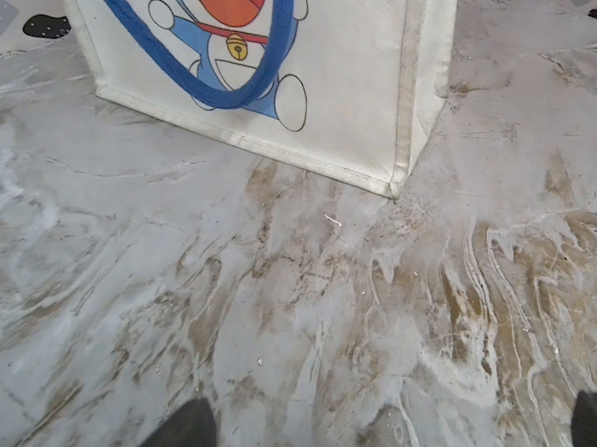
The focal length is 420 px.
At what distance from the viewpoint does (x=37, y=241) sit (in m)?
0.354

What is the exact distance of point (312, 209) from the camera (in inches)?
13.40

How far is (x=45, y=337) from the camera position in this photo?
0.307m

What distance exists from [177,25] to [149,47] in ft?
0.082

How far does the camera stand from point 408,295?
0.285 metres

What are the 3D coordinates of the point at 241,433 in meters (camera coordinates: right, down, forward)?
(-0.027, 0.106, 0.254)

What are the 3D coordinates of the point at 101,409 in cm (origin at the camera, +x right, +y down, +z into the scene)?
(-10.3, 9.4, 27.5)

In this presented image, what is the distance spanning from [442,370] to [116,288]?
220 millimetres

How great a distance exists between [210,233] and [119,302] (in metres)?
0.069

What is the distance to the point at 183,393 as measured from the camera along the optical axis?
273 millimetres

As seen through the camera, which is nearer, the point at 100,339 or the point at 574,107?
the point at 100,339

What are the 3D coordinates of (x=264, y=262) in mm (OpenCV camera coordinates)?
(-20, 25, 318)

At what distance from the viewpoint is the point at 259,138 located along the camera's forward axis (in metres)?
0.376

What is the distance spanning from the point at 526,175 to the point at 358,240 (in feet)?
0.528

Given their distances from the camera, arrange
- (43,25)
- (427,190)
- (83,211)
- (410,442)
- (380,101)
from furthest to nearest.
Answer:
(43,25)
(83,211)
(427,190)
(380,101)
(410,442)

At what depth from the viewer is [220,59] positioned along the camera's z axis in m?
0.336

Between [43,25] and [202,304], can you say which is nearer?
[202,304]

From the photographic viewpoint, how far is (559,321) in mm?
256

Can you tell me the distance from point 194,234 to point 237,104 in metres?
0.095

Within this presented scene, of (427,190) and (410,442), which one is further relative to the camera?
(427,190)

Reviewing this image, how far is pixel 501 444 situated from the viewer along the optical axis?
8.81 inches

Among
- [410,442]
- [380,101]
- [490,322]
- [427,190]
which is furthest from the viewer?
[427,190]

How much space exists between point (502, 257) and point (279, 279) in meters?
0.162
